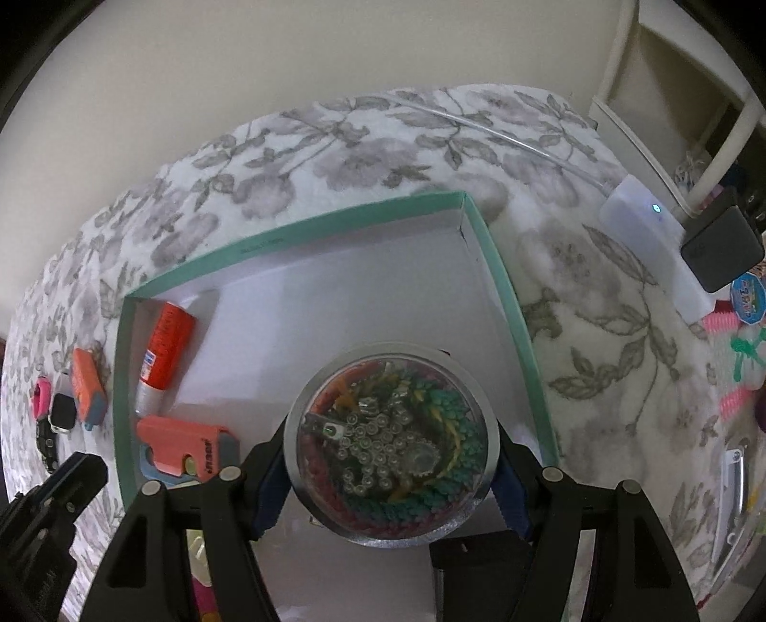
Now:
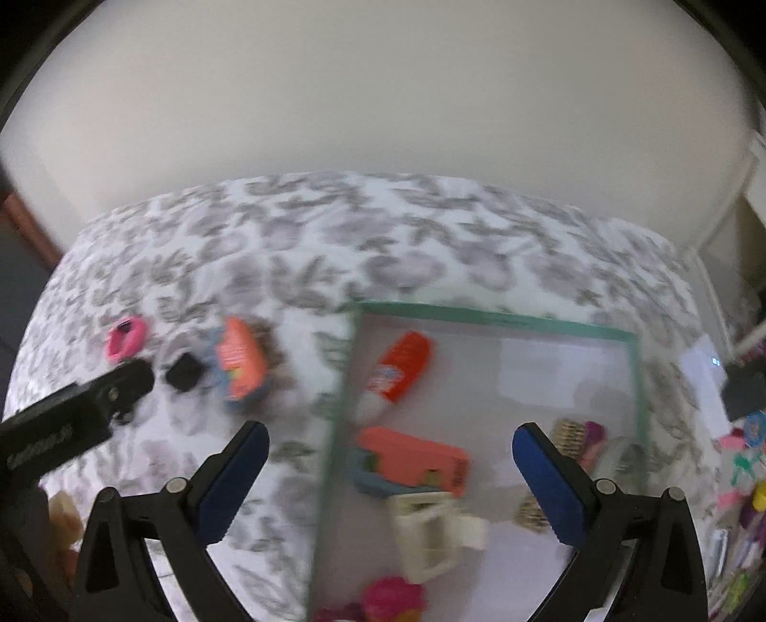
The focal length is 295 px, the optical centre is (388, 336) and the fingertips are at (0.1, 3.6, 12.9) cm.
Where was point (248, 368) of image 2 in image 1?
[84, 391]
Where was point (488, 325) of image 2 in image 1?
[236, 263]
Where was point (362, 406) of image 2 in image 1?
[140, 398]
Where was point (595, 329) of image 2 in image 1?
[395, 204]
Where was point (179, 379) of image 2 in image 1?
[59, 419]
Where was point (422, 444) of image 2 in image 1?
[177, 427]
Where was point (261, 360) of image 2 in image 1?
[95, 379]
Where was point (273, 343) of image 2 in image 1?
[104, 361]
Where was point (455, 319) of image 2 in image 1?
[201, 273]
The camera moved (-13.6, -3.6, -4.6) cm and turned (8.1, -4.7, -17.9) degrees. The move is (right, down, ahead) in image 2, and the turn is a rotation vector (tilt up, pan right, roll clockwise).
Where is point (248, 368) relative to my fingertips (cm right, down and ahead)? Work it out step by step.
Match in image 1: (84, 391)
Lens distortion: too large to triangulate
Estimated depth ≈ 20.0 cm
Right of the camera ≈ -10.3 cm
Down from the camera ≈ 2.3 cm
Offset = (right, down, depth) - fingertips = (-10.3, 2.3, 20.0) - (0.1, 3.6, 12.9) = (-10.4, -1.3, 7.1) cm
Is that point where the fingertips would close? no
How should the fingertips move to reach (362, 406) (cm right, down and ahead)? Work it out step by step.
Match in image 1: (140, 398)
Lens distortion: too large to triangulate
Estimated depth ≈ 19.5 cm
Right of the camera = (x - centre x) · depth / focal length = (362 - 388) · 19.5 / 295 = -1.7 cm
Down from the camera = (y - centre y) · depth / focal length = (406 - 336) · 19.5 / 295 = 4.6 cm
Offset = (right, down, depth) - fingertips = (-1.7, 4.6, 19.5) - (0.1, 3.6, 12.9) = (-1.8, 1.0, 6.6) cm
Is that point where the fingertips would close? no
